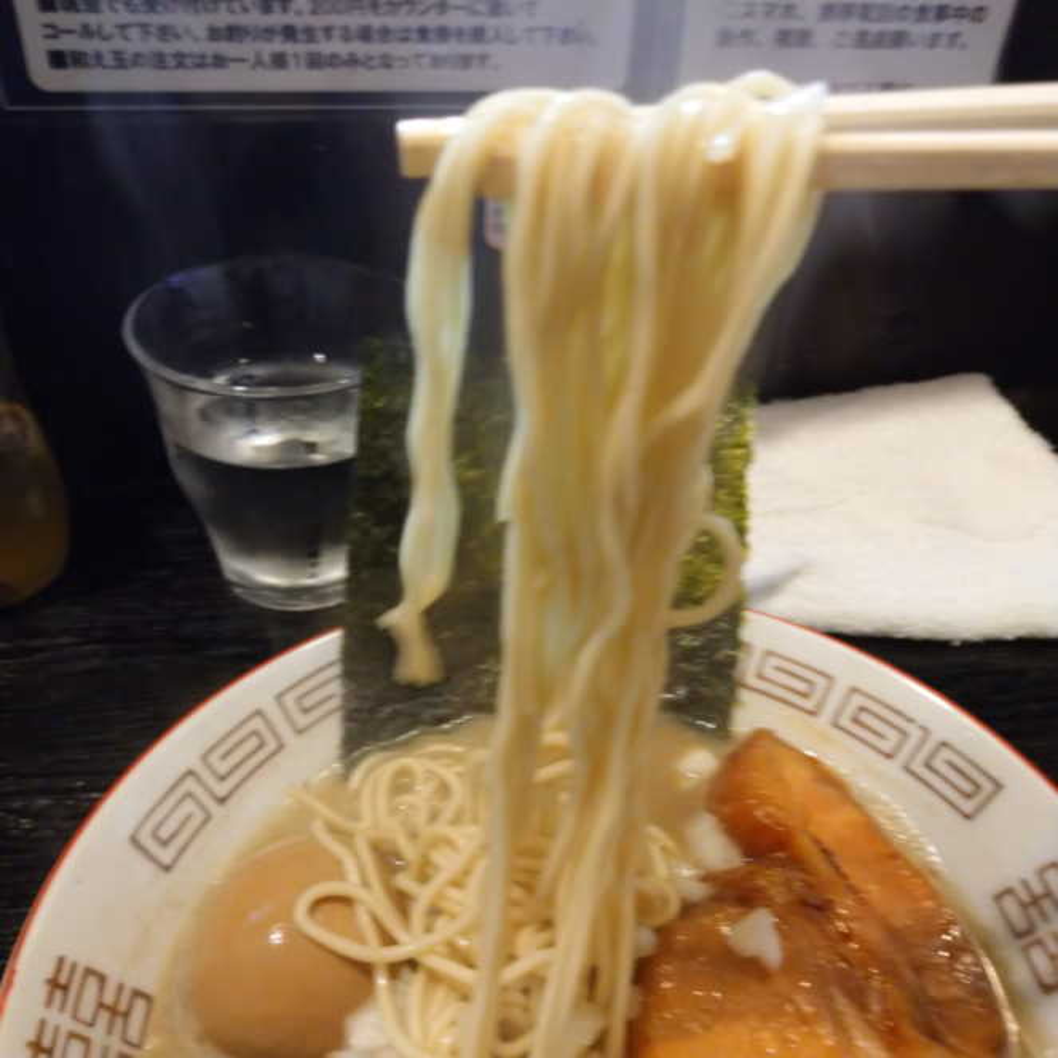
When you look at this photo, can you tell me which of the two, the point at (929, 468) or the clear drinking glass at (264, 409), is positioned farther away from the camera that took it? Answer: point at (929, 468)
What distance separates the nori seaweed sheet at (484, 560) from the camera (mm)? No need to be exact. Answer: 381
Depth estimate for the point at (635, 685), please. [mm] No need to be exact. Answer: 300
